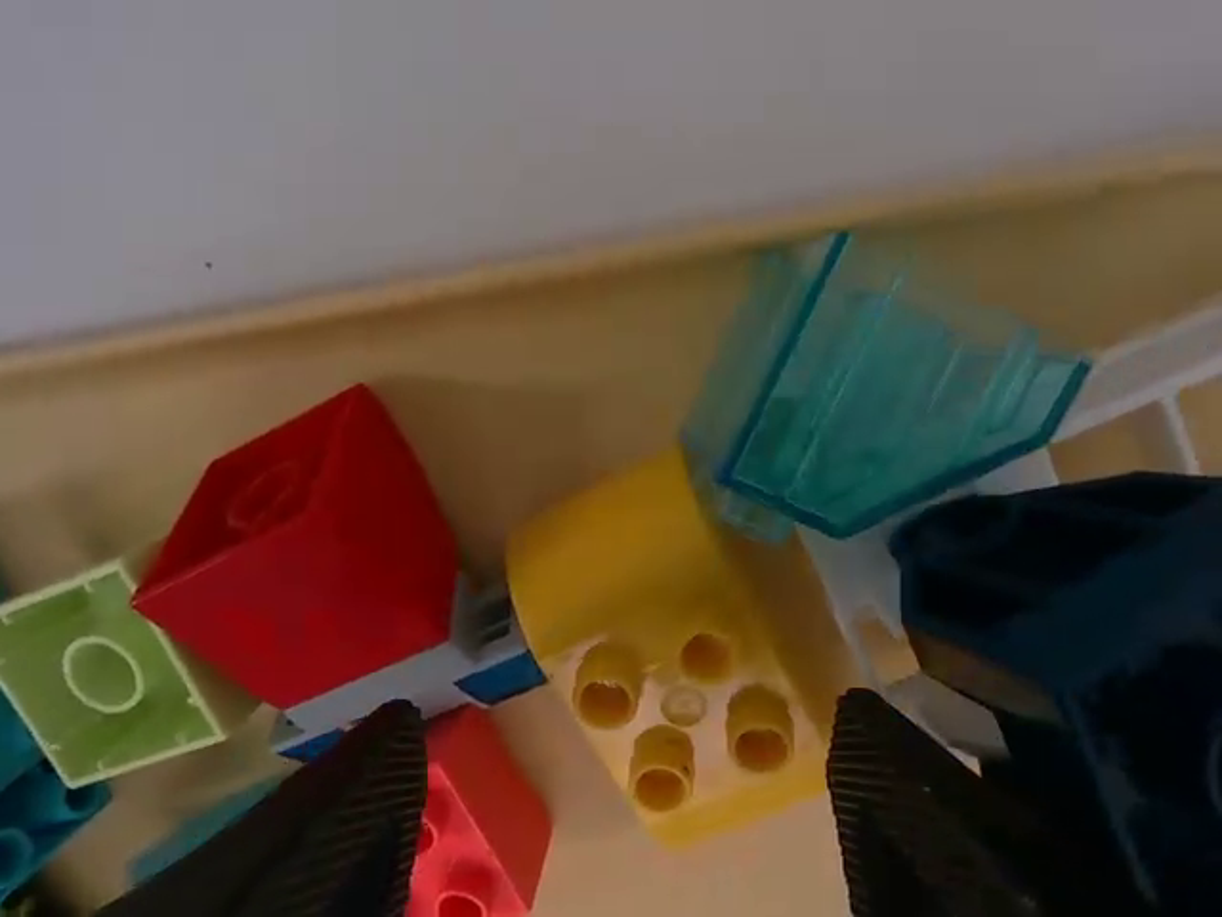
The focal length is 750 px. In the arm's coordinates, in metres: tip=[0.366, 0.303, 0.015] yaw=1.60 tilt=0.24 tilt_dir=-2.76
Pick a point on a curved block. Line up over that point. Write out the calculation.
Curved block: at (610, 554)
Going straight down, the gripper lands at: (638, 681)
Gap right in the picture ≈ -0.005 m
Gap up in the picture ≈ 0.017 m
Picture right, in the arm's axes = (cos(yaw), sin(yaw)) = (cos(1.60), sin(1.60)) = (-0.029, 1.000)
Picture up, in the arm's axes = (-sin(yaw), cos(yaw)) = (-1.000, -0.029)
Move = gap right × picture right + gap up × picture up = -0.005 × (-0.029, 1.000) + 0.017 × (-1.000, -0.029) = (-0.017, -0.005) m
Target = tip + move = (0.366, 0.303) + (-0.017, -0.005) = (0.349, 0.298) m
Distance to move = √((-0.017)² + (-0.005)²) = 0.018 m
Lined up before moving (within 0.02 m)? 0.018 < 0.02, so yes
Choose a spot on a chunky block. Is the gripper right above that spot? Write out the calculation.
Chunky block: at (314, 564)
Going straight down, the gripper lands at: (638, 681)
Gap right in the picture ≈ -0.043 m
Gap up in the picture ≈ 0.019 m
Picture right, in the arm's axes = (cos(yaw), sin(yaw)) = (cos(1.60), sin(1.60)) = (-0.029, 1.000)
Picture up, in the arm's axes = (-sin(yaw), cos(yaw)) = (-1.000, -0.029)
Move = gap right × picture right + gap up × picture up = -0.043 × (-0.029, 1.000) + 0.019 × (-1.000, -0.029) = (-0.018, -0.044) m
Target = tip + move = (0.366, 0.303) + (-0.018, -0.044) = (0.348, 0.259) m
Distance to move = √((-0.018)² + (-0.044)²) = 0.048 m
Lined up (within 0.02 m)? 0.048 ≥ 0.02, so no
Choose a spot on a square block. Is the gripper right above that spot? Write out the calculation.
Square block: at (104, 671)
Going straight down, the gripper lands at: (638, 681)
Gap right in the picture ≈ -0.086 m
Gap up in the picture ≈ -0.003 m
Picture right, in the arm's axes = (cos(yaw), sin(yaw)) = (cos(1.60), sin(1.60)) = (-0.029, 1.000)
Picture up, in the arm's axes = (-sin(yaw), cos(yaw)) = (-1.000, -0.029)
Move = gap right × picture right + gap up × picture up = -0.086 × (-0.029, 1.000) + (-0.003) × (-1.000, -0.029) = (0.005, -0.086) m
Target = tip + move = (0.366, 0.303) + (0.005, -0.086) = (0.371, 0.217) m
Distance to move = √(0.005² + (-0.086)²) = 0.086 m
Lined up (within 0.02 m)? 0.086 ≥ 0.02, so no
